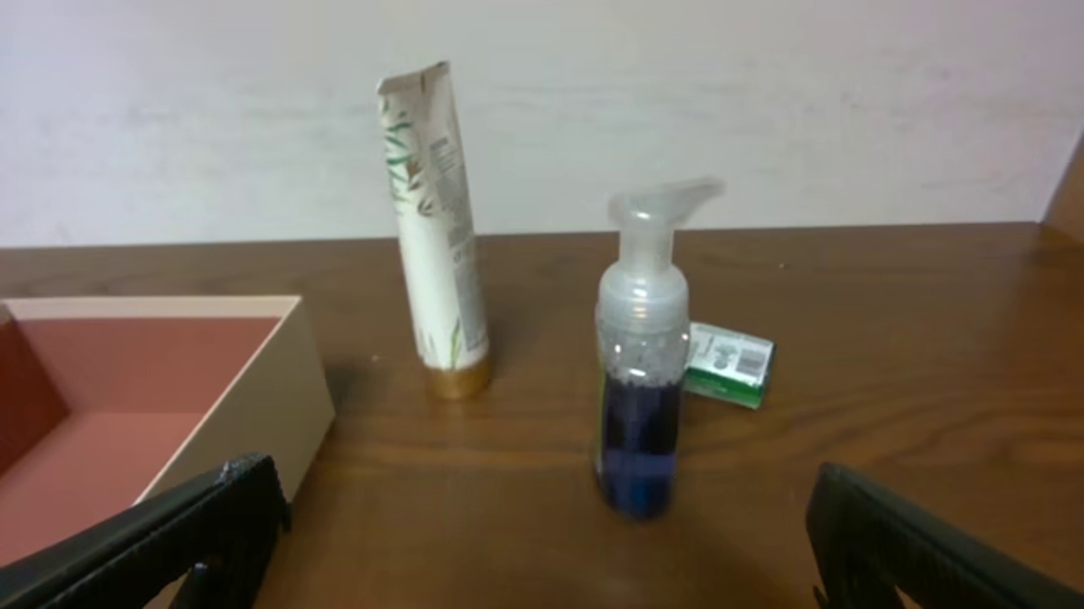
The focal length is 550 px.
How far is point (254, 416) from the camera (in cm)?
26.7
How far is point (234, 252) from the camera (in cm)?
60.2
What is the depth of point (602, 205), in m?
0.601
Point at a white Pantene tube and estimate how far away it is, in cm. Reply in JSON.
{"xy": [419, 126], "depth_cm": 29.1}
